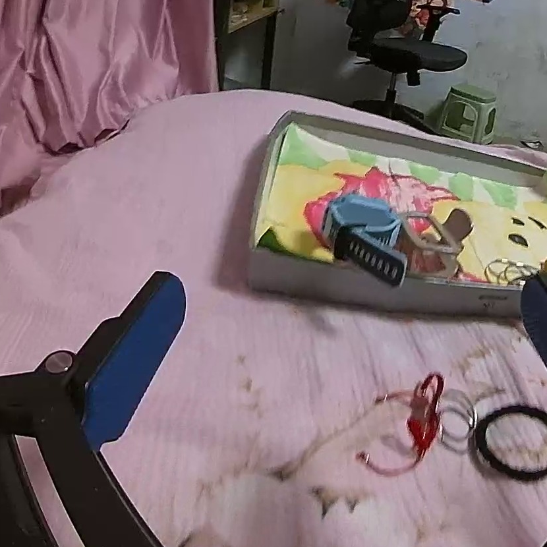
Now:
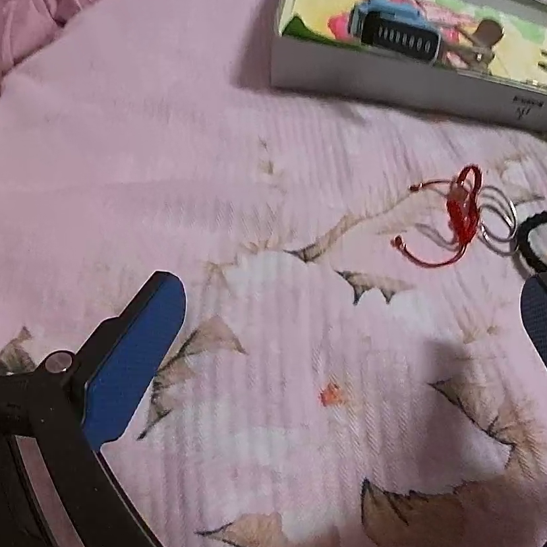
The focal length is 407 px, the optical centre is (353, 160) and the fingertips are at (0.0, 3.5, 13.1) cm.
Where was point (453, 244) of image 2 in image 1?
[413, 451]
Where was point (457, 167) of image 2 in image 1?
[421, 374]
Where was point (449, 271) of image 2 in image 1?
[408, 476]
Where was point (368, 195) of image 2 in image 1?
[337, 411]
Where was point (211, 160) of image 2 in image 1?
[194, 375]
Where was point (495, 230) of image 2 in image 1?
[455, 431]
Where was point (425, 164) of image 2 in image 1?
[391, 375]
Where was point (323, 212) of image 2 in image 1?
[296, 435]
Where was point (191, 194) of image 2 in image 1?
[178, 415]
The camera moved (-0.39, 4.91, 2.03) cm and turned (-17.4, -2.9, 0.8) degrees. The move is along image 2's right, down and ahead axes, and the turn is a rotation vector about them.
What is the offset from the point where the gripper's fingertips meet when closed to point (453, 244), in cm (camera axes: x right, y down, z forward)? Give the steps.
Same point in image 1: (413, 451)
Lens distortion: too large to triangulate
Depth ≈ 16.9 cm
Right of the camera ≈ 4.3 cm
Down from the camera ≈ 3.6 cm
Offset = (right, down, depth) - fingertips = (4.3, 3.6, 16.9) - (0.0, 3.5, 13.1) = (4.3, 0.1, 3.8) cm
Between the fingers? no
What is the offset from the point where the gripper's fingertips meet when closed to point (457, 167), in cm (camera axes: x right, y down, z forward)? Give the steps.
Same point in image 1: (421, 374)
Lens distortion: too large to triangulate
Depth ≈ 21.3 cm
Right of the camera ≈ 5.6 cm
Down from the camera ≈ 0.4 cm
Offset = (right, down, depth) - fingertips = (5.6, 0.4, 21.3) - (0.0, 3.5, 13.1) = (5.6, -3.1, 8.2) cm
Between the fingers? no
